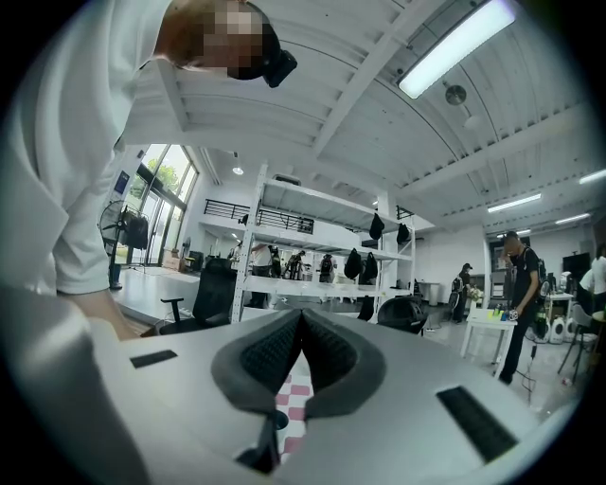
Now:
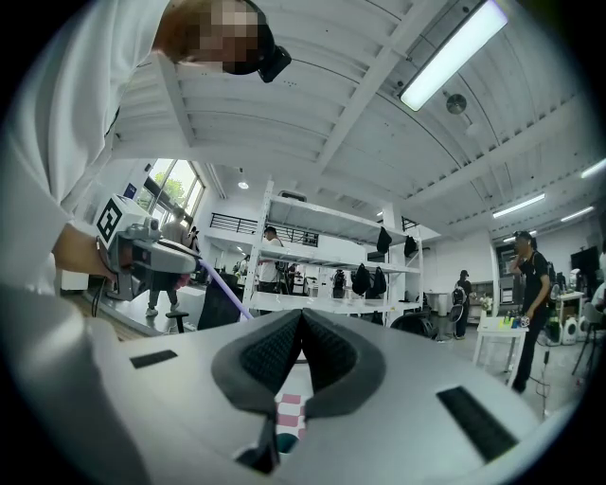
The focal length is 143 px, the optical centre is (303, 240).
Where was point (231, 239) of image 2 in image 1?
[226, 225]
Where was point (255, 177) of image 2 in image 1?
[250, 162]
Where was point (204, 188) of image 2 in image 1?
[198, 174]
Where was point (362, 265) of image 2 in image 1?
[354, 250]
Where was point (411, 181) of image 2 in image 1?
[407, 170]
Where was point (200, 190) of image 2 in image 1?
[193, 176]
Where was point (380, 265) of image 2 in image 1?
[372, 251]
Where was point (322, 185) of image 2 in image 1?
[317, 171]
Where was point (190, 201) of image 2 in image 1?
[184, 187]
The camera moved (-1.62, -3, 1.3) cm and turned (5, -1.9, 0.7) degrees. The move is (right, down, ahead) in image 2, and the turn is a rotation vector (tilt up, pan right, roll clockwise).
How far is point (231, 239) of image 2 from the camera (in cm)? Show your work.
In image 1: (226, 225)
Lens distortion: too large to triangulate
Depth by eye ≈ 650.4 cm
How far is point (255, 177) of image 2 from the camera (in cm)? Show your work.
In image 1: (250, 162)
Lens distortion: too large to triangulate
Depth by eye ≈ 563.9 cm
